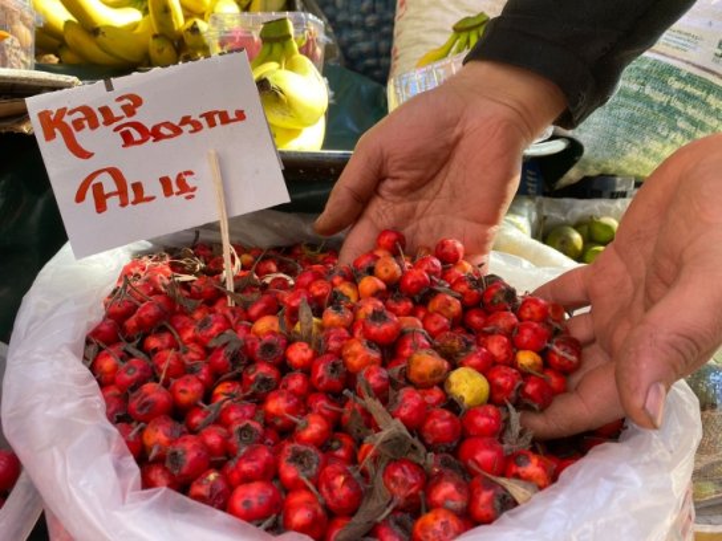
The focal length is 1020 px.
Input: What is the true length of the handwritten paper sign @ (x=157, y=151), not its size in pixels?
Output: 189 mm
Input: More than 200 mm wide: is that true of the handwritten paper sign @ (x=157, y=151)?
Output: No
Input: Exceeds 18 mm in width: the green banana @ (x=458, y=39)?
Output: Yes
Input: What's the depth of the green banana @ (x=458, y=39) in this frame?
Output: 1339 mm
